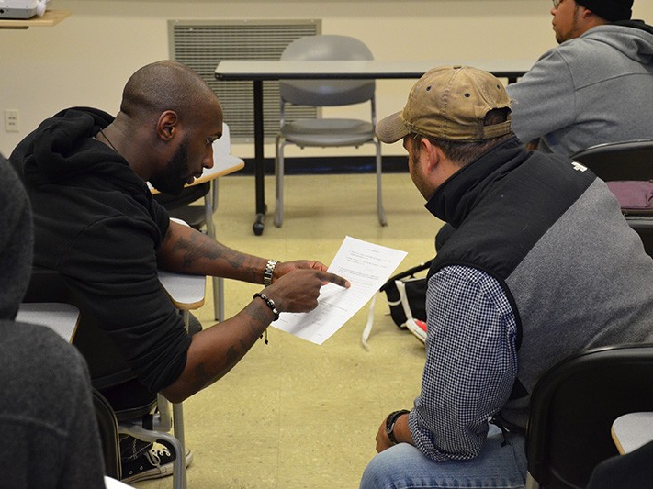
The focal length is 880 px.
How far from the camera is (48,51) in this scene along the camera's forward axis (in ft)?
17.1

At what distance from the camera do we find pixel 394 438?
5.57 ft

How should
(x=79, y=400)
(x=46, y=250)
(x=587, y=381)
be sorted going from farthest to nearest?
(x=46, y=250) > (x=587, y=381) > (x=79, y=400)

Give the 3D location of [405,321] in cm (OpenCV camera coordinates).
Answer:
(29, 29, 329)

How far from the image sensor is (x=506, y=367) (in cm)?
143

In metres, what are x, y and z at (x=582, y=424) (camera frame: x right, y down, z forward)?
(0.41, 0.29, 1.42)

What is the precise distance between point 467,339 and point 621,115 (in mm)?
1649

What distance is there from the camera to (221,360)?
1.81m

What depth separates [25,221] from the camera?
0.71 m

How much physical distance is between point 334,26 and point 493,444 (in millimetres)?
4033

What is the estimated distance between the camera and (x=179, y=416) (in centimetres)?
217

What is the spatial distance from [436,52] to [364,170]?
836 millimetres

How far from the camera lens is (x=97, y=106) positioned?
530cm

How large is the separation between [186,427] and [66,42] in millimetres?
3285

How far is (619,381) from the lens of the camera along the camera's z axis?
1.37 m

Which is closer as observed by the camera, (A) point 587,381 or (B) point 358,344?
(A) point 587,381

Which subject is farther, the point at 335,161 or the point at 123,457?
the point at 335,161

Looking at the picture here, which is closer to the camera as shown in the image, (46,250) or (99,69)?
(46,250)

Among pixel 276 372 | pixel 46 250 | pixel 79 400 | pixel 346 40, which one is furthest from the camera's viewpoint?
pixel 346 40

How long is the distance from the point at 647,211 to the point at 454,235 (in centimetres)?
127

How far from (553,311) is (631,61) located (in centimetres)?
163

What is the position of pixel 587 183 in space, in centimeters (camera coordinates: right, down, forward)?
(46, -11, 155)

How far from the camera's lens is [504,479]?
5.16ft
